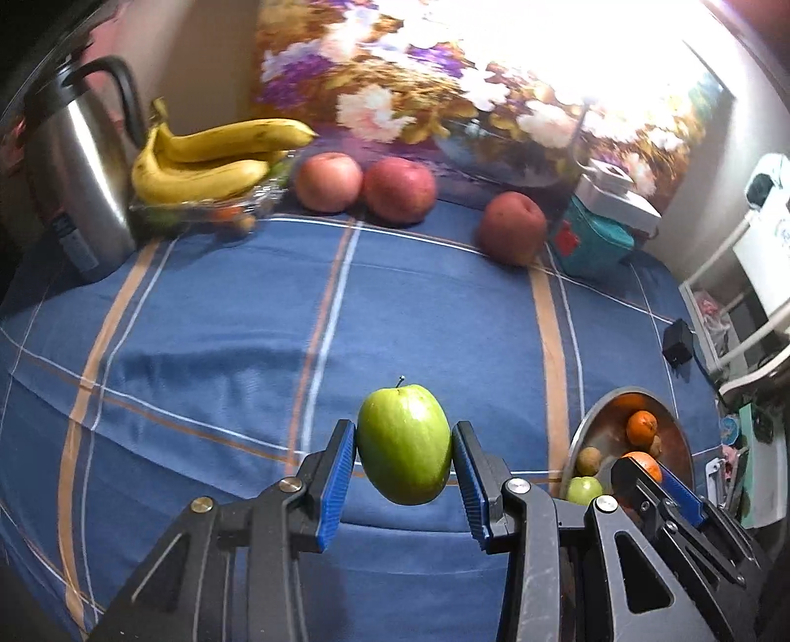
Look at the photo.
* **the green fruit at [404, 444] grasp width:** 35 millimeters
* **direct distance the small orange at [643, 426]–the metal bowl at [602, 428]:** 49 millimeters
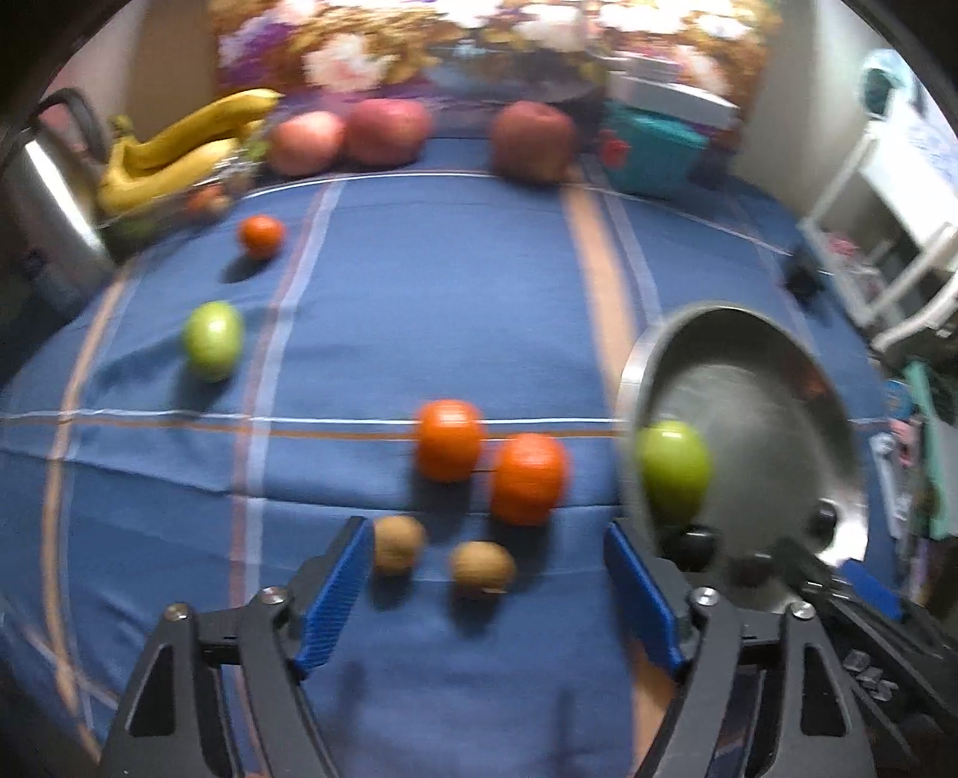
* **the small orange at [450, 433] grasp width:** 28 millimeters
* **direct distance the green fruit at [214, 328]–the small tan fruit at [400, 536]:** 155 millimeters
